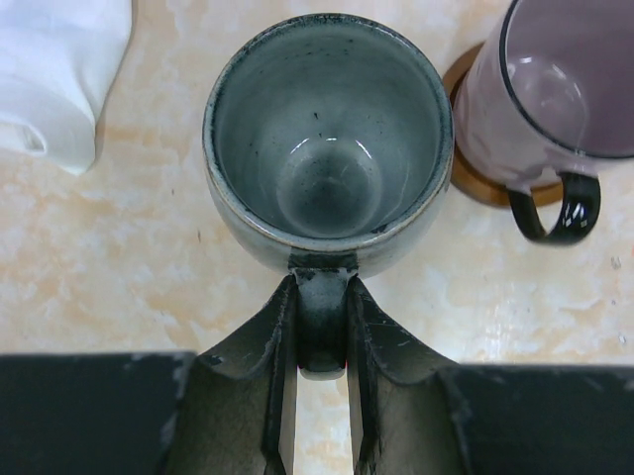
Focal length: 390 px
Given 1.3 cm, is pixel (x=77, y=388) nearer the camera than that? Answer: No
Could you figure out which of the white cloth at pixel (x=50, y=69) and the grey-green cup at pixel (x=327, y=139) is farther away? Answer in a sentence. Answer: The white cloth is more distant.
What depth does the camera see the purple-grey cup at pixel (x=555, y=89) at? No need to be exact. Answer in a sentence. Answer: The camera is 23 cm from the purple-grey cup at pixel (x=555, y=89).
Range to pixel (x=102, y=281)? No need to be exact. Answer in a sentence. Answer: It's about 25 cm away.
